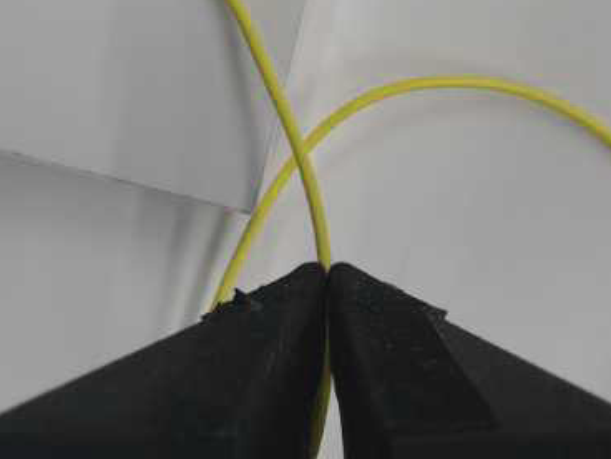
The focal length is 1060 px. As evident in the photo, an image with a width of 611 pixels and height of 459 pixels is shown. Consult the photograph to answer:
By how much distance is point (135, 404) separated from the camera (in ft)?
0.277

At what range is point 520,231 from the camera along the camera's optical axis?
21.9 cm

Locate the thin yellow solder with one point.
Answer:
(283,112)

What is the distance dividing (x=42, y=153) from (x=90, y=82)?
0.015m

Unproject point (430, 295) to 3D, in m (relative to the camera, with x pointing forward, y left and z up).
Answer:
(0.220, -0.026, -0.014)

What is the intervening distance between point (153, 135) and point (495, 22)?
7.4 cm

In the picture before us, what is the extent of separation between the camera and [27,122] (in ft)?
0.601

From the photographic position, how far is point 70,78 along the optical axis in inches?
7.18

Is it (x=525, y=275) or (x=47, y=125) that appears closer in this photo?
(x=47, y=125)

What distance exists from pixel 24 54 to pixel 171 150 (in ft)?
0.098

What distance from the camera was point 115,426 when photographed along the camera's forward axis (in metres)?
0.078

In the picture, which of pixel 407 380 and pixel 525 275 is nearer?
pixel 407 380

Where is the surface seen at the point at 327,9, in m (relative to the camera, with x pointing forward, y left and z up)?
(0.208, -0.004, 0.043)

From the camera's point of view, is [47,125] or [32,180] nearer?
[47,125]

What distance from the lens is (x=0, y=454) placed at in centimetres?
7.3

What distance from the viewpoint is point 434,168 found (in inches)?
8.48

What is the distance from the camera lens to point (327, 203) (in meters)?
0.215

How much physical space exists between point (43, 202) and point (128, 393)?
0.419 ft
